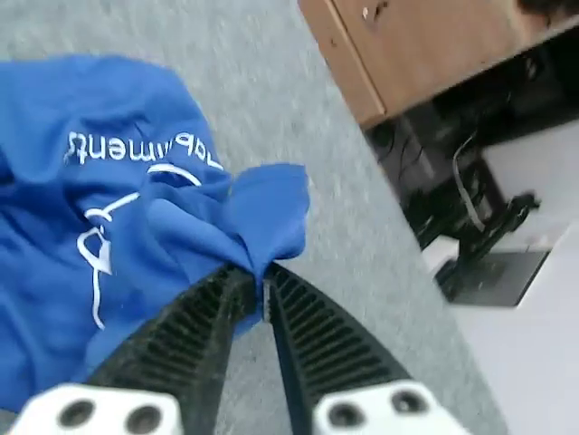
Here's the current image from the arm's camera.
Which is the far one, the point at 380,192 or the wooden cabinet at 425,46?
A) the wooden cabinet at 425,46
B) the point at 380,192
A
